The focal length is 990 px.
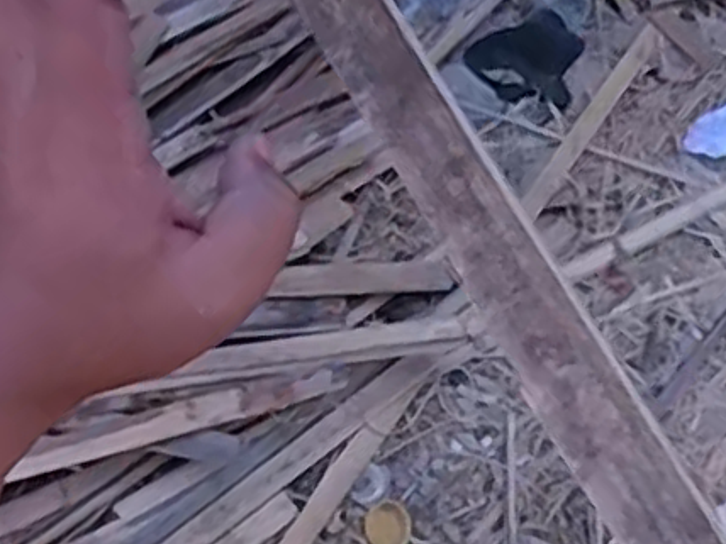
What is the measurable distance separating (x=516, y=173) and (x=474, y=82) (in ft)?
0.419

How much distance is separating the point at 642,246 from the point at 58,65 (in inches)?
29.50

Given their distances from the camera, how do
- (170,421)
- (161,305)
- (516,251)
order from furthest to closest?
(170,421) → (516,251) → (161,305)

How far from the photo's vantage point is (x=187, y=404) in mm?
737

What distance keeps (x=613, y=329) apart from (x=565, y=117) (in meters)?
0.254

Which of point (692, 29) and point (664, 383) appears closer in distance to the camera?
point (664, 383)

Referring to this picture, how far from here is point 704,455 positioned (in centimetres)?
82.1

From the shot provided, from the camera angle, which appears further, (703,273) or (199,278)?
(703,273)

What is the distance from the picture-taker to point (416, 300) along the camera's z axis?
2.768 feet

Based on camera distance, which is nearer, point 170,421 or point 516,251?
point 516,251

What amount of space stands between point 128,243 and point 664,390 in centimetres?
67.1

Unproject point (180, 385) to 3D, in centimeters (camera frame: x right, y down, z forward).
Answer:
(-14.0, 8.7, 76.0)

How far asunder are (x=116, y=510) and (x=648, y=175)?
1.912 feet

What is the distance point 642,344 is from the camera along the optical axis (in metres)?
0.854

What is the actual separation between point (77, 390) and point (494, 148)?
73.0 centimetres

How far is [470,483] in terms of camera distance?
828 mm

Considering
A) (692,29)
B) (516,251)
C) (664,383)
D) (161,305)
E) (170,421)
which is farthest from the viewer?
(692,29)

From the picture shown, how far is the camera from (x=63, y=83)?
24.6cm

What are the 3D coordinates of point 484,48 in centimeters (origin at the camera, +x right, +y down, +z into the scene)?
(12.7, -23.5, 103.8)

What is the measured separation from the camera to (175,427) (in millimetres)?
736

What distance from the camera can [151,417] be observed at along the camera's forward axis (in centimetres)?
73.4

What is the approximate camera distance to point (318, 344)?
0.774 meters

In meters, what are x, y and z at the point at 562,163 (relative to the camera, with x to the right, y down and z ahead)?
(0.189, -0.103, 0.942)
